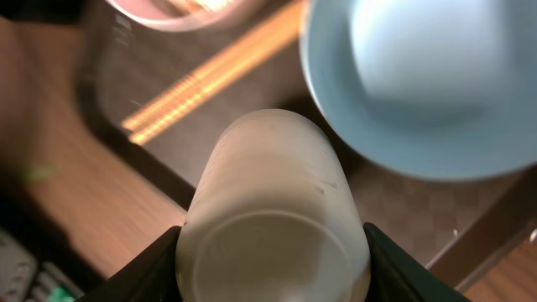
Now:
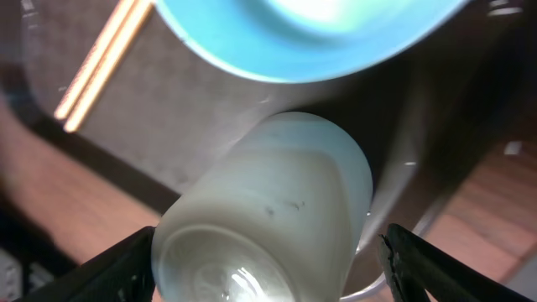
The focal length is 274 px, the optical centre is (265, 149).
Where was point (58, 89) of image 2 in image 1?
[130, 101]
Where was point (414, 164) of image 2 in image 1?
[463, 236]
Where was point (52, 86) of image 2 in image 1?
[125, 99]
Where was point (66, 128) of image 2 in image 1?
[132, 140]
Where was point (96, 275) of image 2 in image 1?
on the gripper
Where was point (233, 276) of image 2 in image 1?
out of view
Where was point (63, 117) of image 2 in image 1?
[130, 129]
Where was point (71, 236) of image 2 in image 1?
[95, 241]
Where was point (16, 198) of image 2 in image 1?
[38, 192]
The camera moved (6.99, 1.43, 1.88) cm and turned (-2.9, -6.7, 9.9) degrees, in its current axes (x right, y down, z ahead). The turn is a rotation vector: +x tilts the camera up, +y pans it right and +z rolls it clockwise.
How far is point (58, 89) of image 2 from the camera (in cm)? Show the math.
Match in image 1: (130, 101)
Lens distortion: small
Without the rotation = (130, 101) rotated by (2.9, 6.7, -9.9) degrees = (160, 110)
Parallax in x = 160 - 58 = 102 px
Pixels from centre = 160 - 265 = -105 px
Depth = (focal length · move right - pixels from centre · move ahead) / parallax = (274 · 6.99 - (-105) · 1.88) / 102 = (1915.26 - (-197.4)) / 102 = 2112.66 / 102 = 20.7 cm
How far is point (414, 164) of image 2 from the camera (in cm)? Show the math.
Match in image 1: (463, 236)
Lens distortion: small
Without the rotation = (463, 236) rotated by (2.9, 6.7, -9.9) degrees = (526, 188)
Parallax in x = 526 - 414 = 112 px
Pixels from centre = 526 - 265 = 261 px
Depth = (focal length · move right - pixels from centre · move ahead) / parallax = (274 · 6.99 - 261 · 1.88) / 112 = (1915.26 - 490.68) / 112 = 1424.58 / 112 = 12.7 cm
